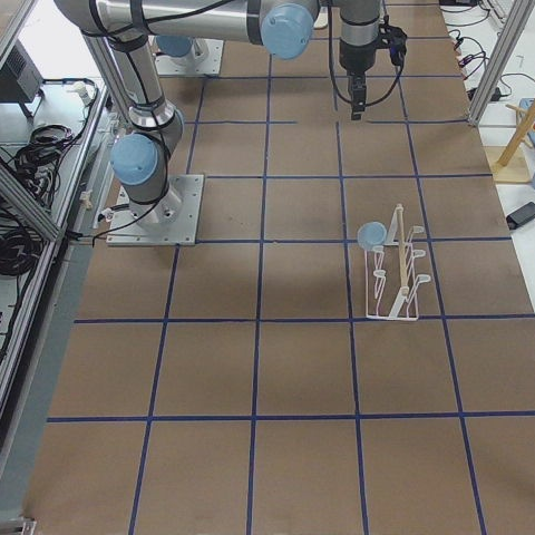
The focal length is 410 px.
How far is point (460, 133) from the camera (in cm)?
138.9
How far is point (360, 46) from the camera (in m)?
0.778
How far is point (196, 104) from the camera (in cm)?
146.5
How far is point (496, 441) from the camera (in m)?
0.913
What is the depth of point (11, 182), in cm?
165.9
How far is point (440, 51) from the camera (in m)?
1.619
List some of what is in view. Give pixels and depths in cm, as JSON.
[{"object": "black power adapter", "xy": [522, 215], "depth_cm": 128.5}, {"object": "wooden mug tree stand", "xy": [513, 162], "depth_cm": 140.0}, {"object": "aluminium frame post", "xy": [515, 23], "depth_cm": 110.6}]
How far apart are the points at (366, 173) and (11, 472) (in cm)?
176.9
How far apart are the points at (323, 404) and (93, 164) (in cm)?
206.8
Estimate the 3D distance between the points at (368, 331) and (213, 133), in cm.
84.4
